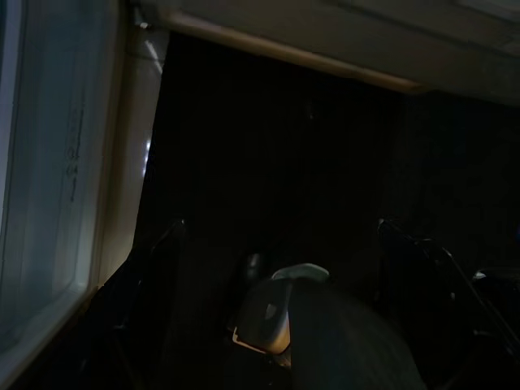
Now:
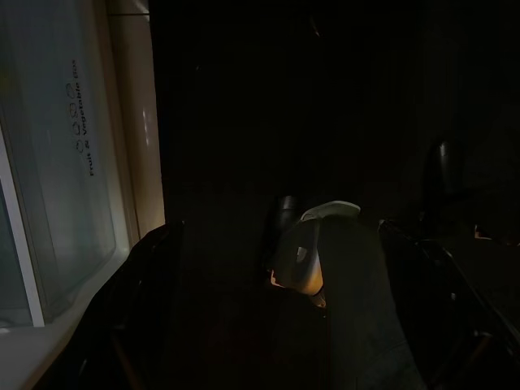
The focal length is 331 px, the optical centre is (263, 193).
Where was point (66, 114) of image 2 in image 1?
[65, 138]
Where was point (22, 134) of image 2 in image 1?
[23, 151]
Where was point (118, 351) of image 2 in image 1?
on the gripper
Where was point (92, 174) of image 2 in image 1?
[72, 199]
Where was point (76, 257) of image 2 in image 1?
[34, 284]
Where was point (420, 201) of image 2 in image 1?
[377, 277]
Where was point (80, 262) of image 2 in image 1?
[35, 291]
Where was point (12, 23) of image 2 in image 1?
[46, 48]
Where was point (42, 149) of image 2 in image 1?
[36, 168]
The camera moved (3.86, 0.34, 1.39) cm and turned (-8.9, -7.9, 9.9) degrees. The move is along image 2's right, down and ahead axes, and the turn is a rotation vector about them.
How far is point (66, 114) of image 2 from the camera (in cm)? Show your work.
Match in image 1: (65, 138)
Lens distortion: small
Without the rotation = (65, 138) rotated by (8.9, 7.9, -9.9) degrees = (107, 120)
Shift in x = 107 − 66 = 41 px
Pixels from centre = 107 − 263 = -156 px
Depth = (focal length × move right − pixels from centre × move ahead) ÷ shift = (331 × 3.86 − (-156) × 1.39) ÷ 41 = (1277.66 − (-216.84)) ÷ 41 = 1494.5 ÷ 41 = 36.5 cm
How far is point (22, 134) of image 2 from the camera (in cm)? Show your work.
Match in image 1: (23, 151)
Lens distortion: small
Without the rotation = (23, 151) rotated by (8.9, 7.9, -9.9) degrees = (75, 140)
Shift in x = 75 − 22 = 53 px
Pixels from centre = 75 − 263 = -188 px
Depth = (focal length × move right − pixels from centre × move ahead) ÷ shift = (331 × 3.86 − (-188) × 1.39) ÷ 53 = (1277.66 − (-261.32)) ÷ 53 = 1538.98 ÷ 53 = 29.0 cm
